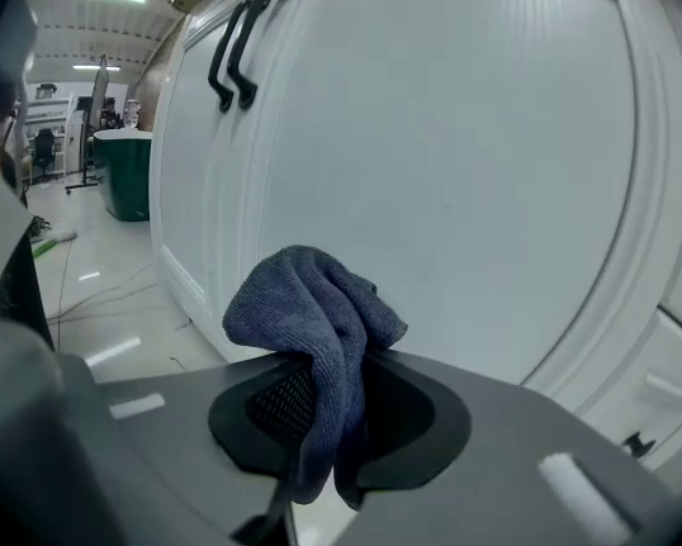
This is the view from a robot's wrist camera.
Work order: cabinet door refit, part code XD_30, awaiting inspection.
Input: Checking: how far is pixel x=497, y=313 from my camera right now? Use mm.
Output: Looks like 71 mm.
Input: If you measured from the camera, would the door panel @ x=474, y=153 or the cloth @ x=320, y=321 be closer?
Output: The door panel is in front.
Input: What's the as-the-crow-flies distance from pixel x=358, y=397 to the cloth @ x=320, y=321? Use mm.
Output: Just about 48 mm.
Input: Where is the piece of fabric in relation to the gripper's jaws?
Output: The fabric is held between the gripper's two jaws.
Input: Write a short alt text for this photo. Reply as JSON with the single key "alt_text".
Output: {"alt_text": "A gripper holds a folded cloth in front of cabinet doors in a bright room with a shiny floor."}
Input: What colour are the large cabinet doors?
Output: White
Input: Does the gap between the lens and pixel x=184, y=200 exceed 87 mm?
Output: Yes
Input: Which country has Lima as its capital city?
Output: Peru
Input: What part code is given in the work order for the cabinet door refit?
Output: The part code is XD_30.
